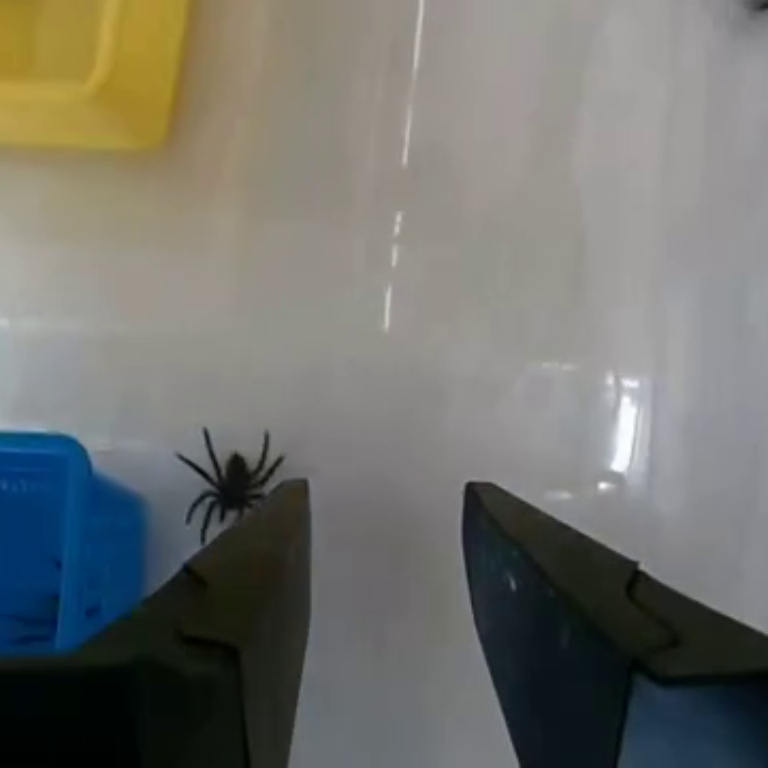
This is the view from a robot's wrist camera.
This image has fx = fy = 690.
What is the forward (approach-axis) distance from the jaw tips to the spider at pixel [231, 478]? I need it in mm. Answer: 85 mm
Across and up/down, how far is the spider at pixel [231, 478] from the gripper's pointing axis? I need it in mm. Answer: 38 mm to the left, 38 mm down
